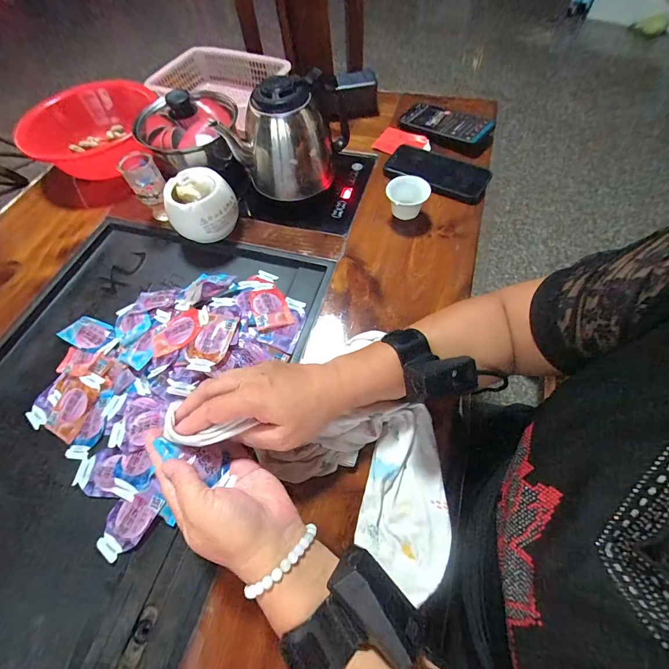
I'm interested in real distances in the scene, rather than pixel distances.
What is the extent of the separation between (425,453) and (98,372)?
1.308 ft

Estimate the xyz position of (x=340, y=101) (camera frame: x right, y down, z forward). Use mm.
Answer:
(12, -498, 719)

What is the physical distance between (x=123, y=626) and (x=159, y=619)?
3.4cm

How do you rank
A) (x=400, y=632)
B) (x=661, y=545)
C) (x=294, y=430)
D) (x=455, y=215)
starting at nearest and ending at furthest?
(x=661, y=545) → (x=400, y=632) → (x=294, y=430) → (x=455, y=215)

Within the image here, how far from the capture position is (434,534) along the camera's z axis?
30.9 cm

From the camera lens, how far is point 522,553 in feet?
0.818

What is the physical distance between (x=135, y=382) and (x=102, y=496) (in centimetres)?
12.7

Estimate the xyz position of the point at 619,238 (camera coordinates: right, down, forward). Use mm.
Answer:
(1309, -442, 1542)

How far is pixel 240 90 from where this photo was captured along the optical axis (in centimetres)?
74.6

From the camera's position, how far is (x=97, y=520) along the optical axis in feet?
1.146

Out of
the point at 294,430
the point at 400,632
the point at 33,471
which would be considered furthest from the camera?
the point at 33,471

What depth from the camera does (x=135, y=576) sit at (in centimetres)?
32.5

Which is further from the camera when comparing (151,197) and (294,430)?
(151,197)

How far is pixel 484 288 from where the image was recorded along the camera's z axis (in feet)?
4.348

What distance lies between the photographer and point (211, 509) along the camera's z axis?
9.81 inches

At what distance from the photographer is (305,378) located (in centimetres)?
30.2

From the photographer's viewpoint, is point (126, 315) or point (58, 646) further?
point (126, 315)

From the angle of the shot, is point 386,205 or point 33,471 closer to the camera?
point 33,471

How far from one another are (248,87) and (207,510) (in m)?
0.845

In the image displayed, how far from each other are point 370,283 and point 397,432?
203 mm

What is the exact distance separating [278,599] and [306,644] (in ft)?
0.106

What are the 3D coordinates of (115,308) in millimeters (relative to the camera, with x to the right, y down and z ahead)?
(-315, -37, 483)

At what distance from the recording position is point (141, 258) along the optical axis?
520 millimetres
